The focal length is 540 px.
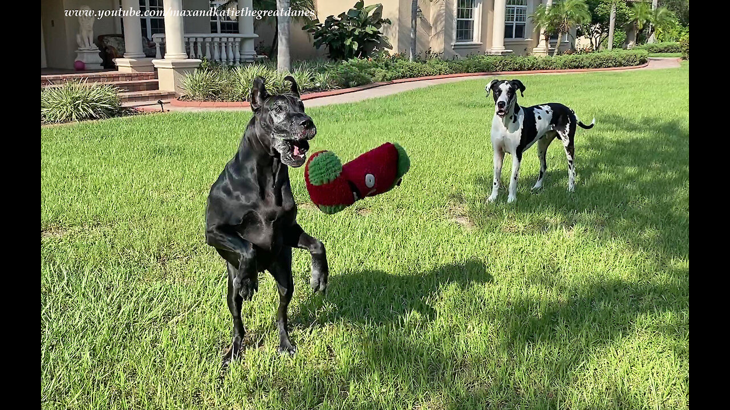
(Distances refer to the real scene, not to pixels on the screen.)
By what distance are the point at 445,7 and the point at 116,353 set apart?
23.8 meters

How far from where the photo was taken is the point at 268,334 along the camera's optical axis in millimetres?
3293

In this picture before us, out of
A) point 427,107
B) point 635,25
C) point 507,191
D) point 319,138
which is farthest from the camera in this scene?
point 635,25

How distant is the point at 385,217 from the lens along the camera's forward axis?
5.35m

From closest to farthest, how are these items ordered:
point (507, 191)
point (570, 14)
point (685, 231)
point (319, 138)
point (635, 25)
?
point (685, 231), point (507, 191), point (319, 138), point (570, 14), point (635, 25)

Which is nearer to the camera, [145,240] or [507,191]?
[145,240]

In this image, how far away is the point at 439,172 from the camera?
6.99 meters

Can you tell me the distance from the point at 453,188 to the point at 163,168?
3632 mm

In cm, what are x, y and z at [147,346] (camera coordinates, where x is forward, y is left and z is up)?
(310, 124, -81)

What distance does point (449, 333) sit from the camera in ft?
10.8

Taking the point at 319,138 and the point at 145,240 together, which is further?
the point at 319,138

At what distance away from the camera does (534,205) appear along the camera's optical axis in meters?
5.78

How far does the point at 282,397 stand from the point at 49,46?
18382mm

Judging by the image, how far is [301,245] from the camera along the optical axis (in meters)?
2.81

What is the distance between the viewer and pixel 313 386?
2.83 metres

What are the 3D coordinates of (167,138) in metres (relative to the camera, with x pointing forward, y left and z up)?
(8.78, 3.18, 1.07)

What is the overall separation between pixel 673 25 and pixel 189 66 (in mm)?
42234

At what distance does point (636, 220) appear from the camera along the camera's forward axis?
5.30 m

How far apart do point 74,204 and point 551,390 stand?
480 cm

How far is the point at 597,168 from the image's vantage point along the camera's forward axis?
7332 millimetres

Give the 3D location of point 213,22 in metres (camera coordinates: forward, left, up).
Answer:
(20.17, 5.61, 6.77)

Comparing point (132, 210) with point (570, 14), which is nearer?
point (132, 210)

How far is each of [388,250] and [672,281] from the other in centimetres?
213
